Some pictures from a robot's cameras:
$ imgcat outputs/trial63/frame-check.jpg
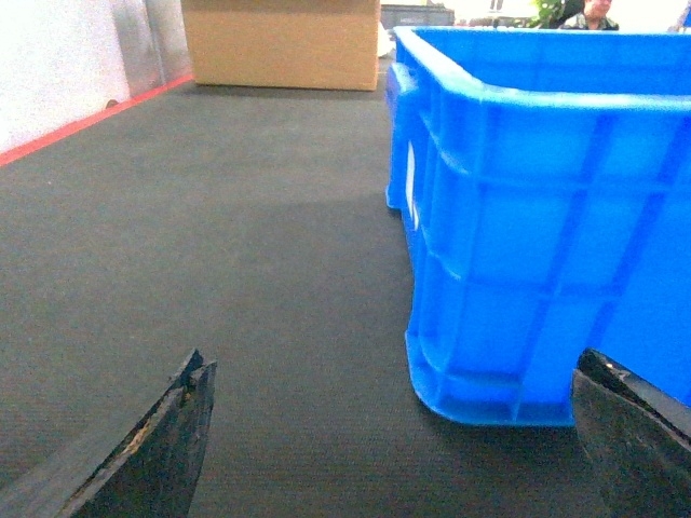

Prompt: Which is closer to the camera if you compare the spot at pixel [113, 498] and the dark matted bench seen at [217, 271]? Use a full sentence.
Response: Of the dark matted bench seen at [217, 271] and the spot at pixel [113, 498], the one nearer the lens is the spot at pixel [113, 498].

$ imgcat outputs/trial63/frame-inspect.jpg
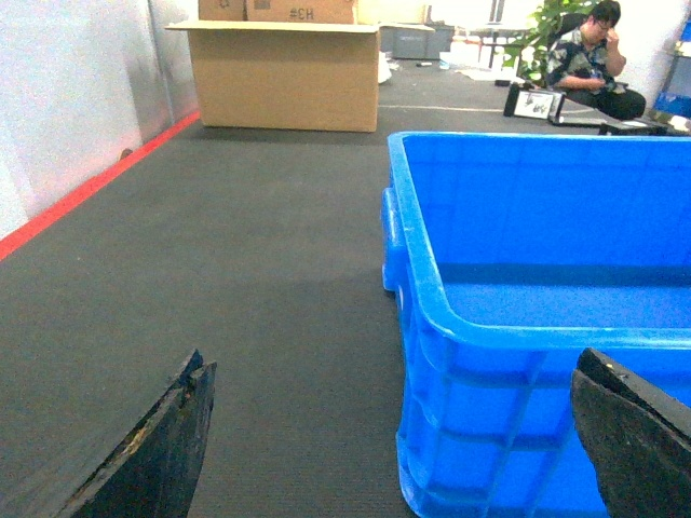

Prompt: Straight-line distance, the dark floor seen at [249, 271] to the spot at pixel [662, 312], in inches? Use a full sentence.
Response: The dark floor seen at [249, 271] and the spot at pixel [662, 312] sit about 18.7 inches from each other.

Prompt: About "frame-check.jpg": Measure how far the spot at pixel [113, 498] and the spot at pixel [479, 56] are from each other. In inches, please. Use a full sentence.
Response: The 3D distance between the spot at pixel [113, 498] and the spot at pixel [479, 56] comes to 18.4 inches.

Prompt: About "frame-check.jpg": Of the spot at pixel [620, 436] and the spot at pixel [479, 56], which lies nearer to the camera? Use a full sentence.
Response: Of the spot at pixel [620, 436] and the spot at pixel [479, 56], the one in front from the camera's view is the spot at pixel [620, 436].

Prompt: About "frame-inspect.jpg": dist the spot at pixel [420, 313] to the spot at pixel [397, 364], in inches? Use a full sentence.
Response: The actual distance between the spot at pixel [420, 313] and the spot at pixel [397, 364] is close to 8.2 inches.

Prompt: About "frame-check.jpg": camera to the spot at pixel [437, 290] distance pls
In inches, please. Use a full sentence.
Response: The distance from the camera to the spot at pixel [437, 290] is 8.8 inches.

